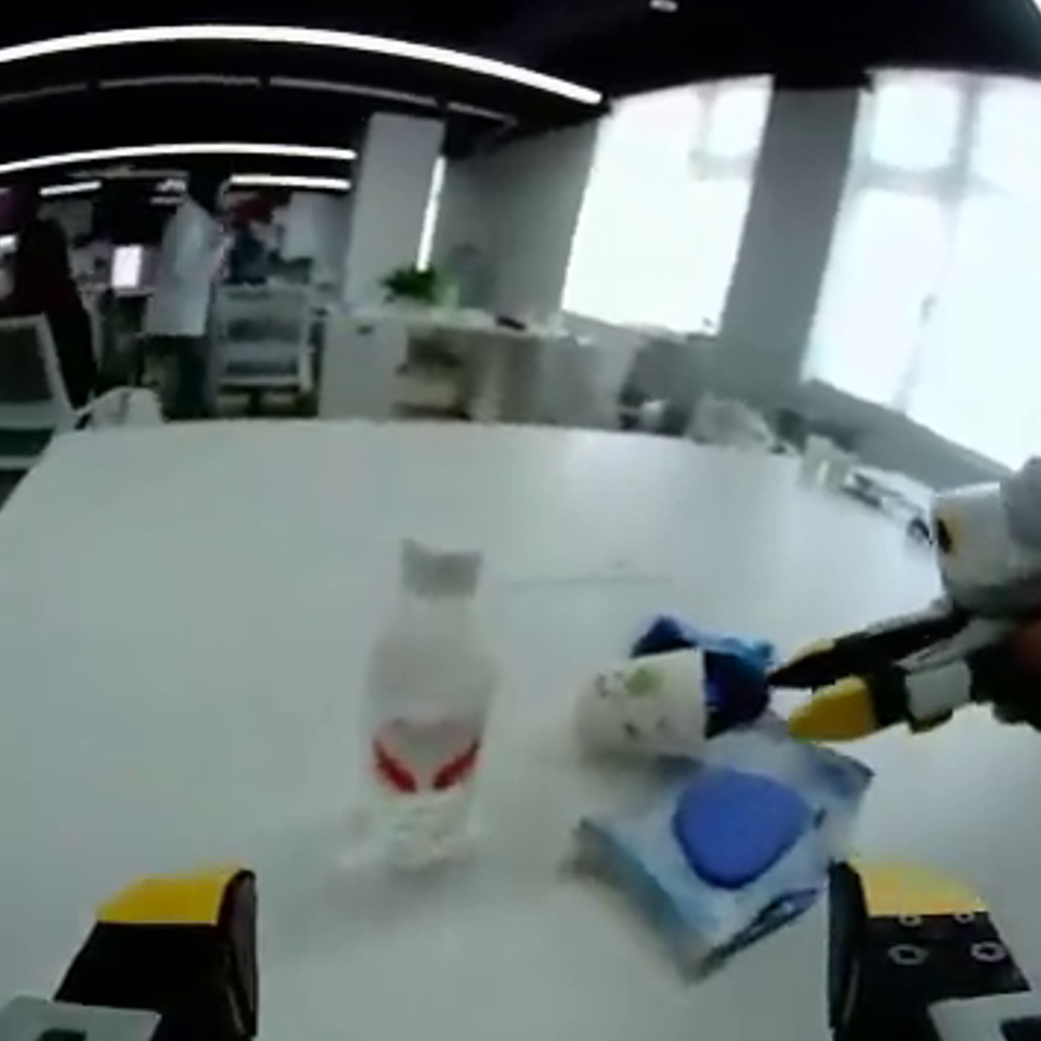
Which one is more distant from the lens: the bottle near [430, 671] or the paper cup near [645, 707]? The paper cup.
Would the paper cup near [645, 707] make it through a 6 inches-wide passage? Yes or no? Yes.
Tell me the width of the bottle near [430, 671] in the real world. 5 centimeters.
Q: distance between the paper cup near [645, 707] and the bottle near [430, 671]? 17 centimeters.
